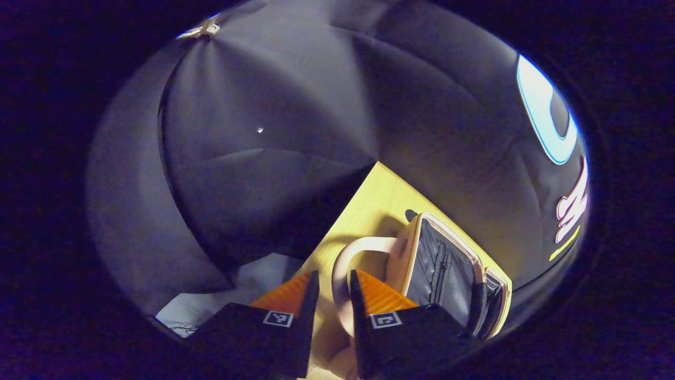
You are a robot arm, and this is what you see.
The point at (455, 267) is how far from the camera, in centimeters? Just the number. 23.9
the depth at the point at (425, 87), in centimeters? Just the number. 21.4
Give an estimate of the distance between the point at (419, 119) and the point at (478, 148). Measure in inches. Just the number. 5.3
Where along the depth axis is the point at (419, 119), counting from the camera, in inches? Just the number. 10.8
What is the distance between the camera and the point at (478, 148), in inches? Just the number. 9.4
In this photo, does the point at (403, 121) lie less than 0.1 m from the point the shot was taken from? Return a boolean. false
